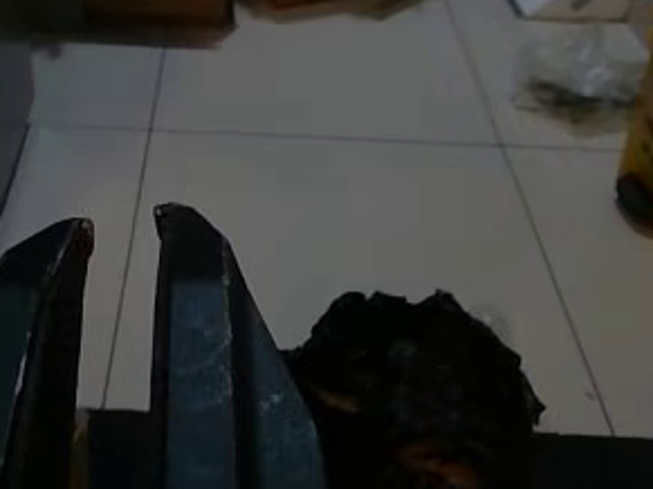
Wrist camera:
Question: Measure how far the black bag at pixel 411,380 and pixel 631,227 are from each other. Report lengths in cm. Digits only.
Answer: 53.7

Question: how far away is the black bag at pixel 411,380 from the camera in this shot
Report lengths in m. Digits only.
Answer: 1.015

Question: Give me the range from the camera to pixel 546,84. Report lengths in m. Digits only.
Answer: 1.589

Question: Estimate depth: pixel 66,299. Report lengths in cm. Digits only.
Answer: 9.4

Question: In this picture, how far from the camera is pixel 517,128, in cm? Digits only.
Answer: 155.5

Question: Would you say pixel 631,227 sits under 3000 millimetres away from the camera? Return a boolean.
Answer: true

